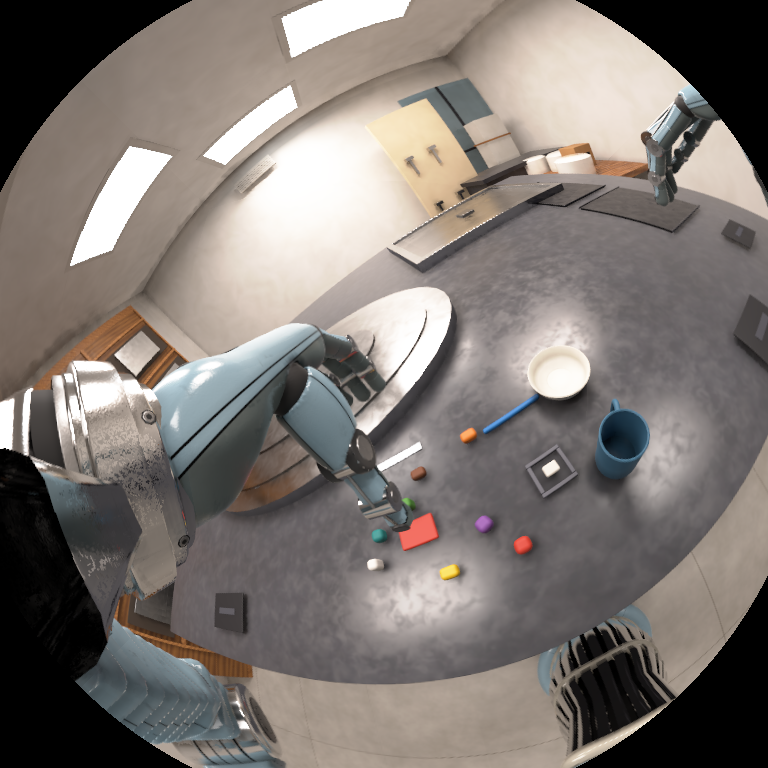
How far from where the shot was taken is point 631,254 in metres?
0.474

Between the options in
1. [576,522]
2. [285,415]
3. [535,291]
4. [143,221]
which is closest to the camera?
[285,415]

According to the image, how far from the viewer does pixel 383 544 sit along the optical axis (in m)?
0.462

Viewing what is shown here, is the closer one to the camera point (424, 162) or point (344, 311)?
point (344, 311)

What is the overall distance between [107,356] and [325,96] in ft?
12.730

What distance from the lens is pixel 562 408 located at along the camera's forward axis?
1.374ft

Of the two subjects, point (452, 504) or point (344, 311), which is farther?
point (344, 311)

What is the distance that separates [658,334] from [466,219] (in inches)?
53.36

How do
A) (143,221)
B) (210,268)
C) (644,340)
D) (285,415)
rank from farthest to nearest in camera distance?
(210,268)
(143,221)
(644,340)
(285,415)

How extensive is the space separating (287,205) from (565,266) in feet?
11.176

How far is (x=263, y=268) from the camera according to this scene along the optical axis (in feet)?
10.271

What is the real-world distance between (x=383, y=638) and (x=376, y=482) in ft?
1.500

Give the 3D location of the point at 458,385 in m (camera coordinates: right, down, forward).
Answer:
(0.185, 0.004, 0.626)

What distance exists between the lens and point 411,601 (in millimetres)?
347

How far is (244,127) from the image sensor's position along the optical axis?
1.417m

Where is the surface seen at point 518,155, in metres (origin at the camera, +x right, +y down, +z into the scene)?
(1.827, -3.104, 2.187)

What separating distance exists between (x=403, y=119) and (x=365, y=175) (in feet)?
3.178

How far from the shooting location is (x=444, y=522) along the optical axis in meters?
0.426

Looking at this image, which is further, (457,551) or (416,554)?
(416,554)

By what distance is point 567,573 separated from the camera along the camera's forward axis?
24.1cm

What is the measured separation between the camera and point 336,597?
421 millimetres

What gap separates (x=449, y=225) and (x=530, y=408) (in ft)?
4.718

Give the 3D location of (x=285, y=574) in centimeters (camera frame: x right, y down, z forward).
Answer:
(-26.5, 51.2, 52.8)
